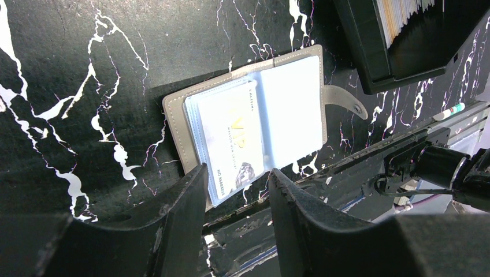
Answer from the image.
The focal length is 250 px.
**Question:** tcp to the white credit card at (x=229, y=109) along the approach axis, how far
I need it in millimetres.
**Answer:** 58 millimetres.

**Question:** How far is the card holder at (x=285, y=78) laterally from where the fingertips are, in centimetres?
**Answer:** About 4.0 centimetres right, I think.

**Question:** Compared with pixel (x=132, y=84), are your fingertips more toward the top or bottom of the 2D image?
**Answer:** The fingertips are closer to the bottom edge than pixel (x=132, y=84).

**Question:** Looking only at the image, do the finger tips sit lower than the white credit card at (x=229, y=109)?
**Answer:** Yes.

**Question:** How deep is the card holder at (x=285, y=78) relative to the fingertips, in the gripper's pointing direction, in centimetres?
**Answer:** Something like 9.4 centimetres.

